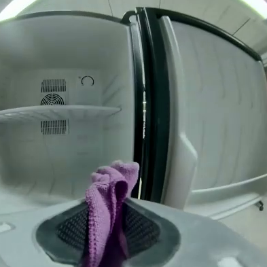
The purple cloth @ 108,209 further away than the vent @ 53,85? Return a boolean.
False
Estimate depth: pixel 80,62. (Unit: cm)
Around 27.3 cm.
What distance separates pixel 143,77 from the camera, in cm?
Around 17.3 cm.
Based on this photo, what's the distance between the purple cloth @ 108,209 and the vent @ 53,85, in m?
Around 0.388 m.
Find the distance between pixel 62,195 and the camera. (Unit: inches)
Around 7.4 in.
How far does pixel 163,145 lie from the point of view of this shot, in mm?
Around 147 mm.
